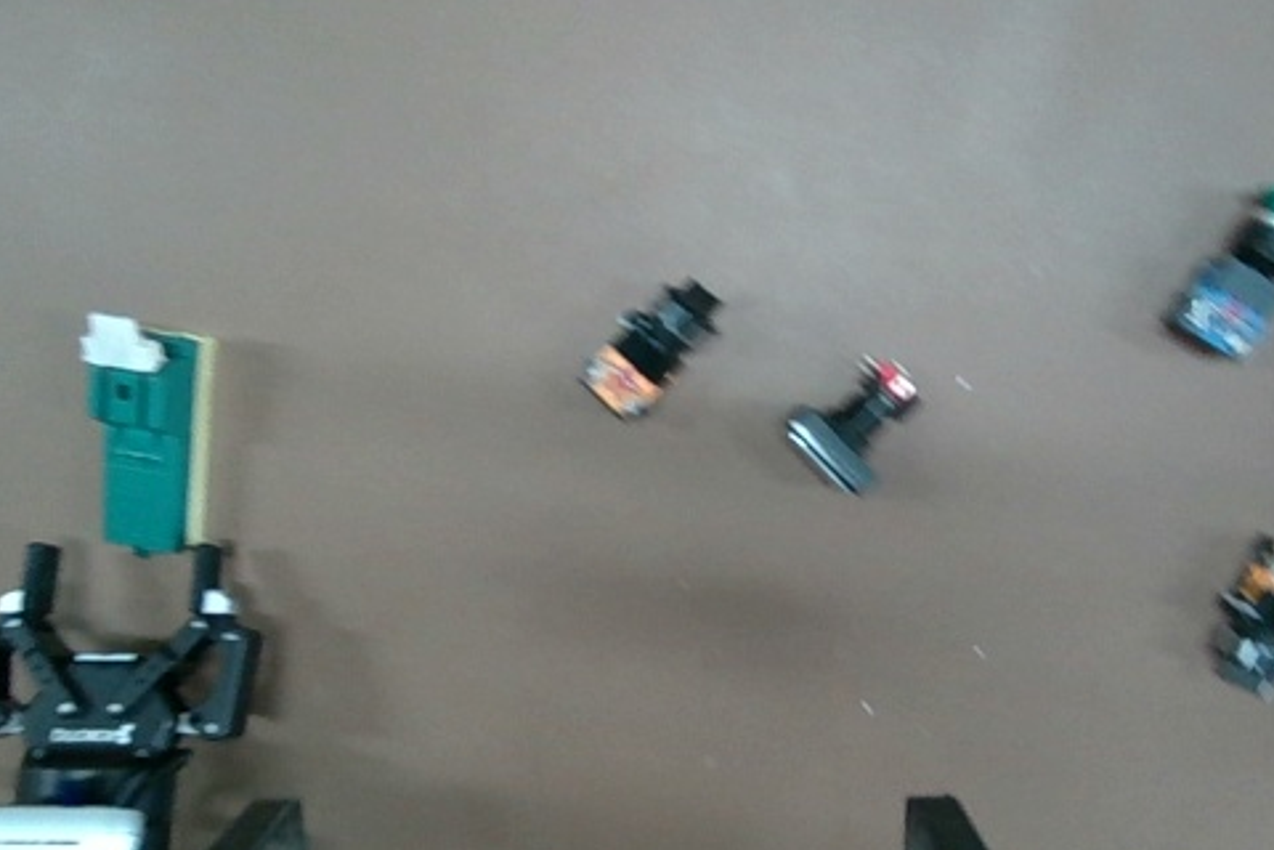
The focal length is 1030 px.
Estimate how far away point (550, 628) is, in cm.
57.9
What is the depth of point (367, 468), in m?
0.57
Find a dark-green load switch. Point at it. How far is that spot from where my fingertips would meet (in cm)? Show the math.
Where the fingertips would meet: at (597, 837), depth ≈ 16.4 cm
Dark-green load switch: at (147, 386), depth ≈ 53.3 cm
Forward = object depth - fingertip depth = 53.3 - 16.4 = 36.9 cm
Right of the fingertips ≈ -25.9 cm
Down from the fingertips ≈ -10.0 cm
Total distance = √(forward² + right² + down²) = √(36.9² + (-25.9)² + (-10.0)²) = 46.2 cm
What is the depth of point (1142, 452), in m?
0.53
